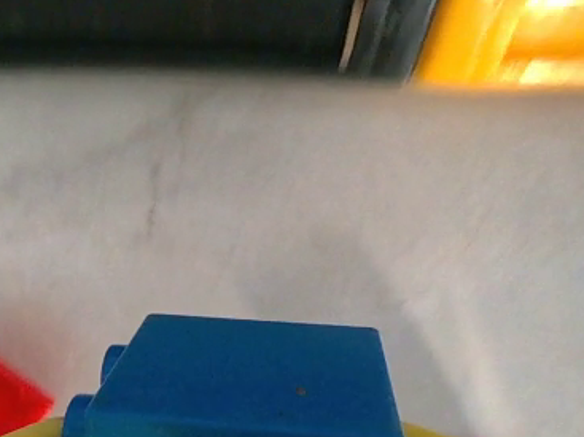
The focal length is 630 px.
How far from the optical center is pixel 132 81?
0.538 ft

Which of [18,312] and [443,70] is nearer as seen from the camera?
[443,70]

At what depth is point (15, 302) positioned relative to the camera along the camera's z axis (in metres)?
0.165

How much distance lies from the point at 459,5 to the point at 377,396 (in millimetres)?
79

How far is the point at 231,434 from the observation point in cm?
7.5

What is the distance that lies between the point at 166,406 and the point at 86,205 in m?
0.100

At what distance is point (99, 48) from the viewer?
132 millimetres

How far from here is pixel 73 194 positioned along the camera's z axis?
0.540ft

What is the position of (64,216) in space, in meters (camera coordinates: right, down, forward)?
(-0.062, 0.000, 0.165)

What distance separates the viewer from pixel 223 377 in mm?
85

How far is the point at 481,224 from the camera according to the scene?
0.584 feet

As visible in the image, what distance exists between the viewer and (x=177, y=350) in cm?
9.2

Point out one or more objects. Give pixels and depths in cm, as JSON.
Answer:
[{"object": "blue lego", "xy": [249, 434], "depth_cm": 7.5}]

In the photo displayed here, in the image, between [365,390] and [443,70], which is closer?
[365,390]

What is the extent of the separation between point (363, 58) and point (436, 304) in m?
0.076

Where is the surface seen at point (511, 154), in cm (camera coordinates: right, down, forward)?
(5.9, -1.7, 17.7)

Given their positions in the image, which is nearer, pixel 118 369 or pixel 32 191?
pixel 118 369

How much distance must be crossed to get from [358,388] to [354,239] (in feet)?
0.297
